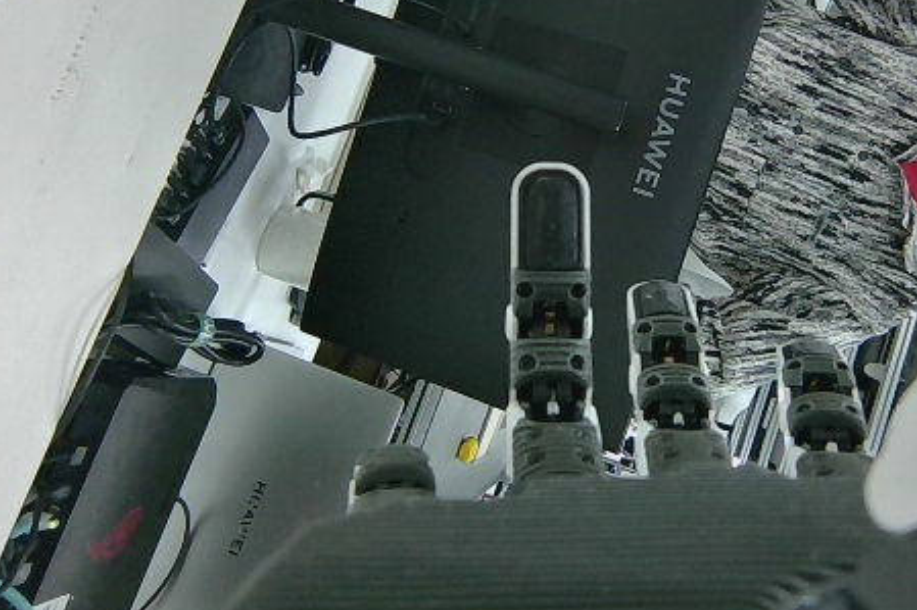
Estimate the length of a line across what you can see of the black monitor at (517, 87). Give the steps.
Real size ≈ 35.1 cm
Edge pixels: (295, 14), (716, 154)
Apparent size = √((716 − 295)² + (154 − 14)²) = 444 px
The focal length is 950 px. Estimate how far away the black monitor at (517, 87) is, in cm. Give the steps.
Distance from the camera = focal length × real size / apparent size = 950 × 35.1 / 444 = 75.1 cm
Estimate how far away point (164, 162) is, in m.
0.602
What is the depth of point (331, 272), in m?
0.852
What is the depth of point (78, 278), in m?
0.556
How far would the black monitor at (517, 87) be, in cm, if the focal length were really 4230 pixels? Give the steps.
Distance from the camera = focal length × real size / apparent size = 4230 × 35.1 / 444 = 334.4 cm
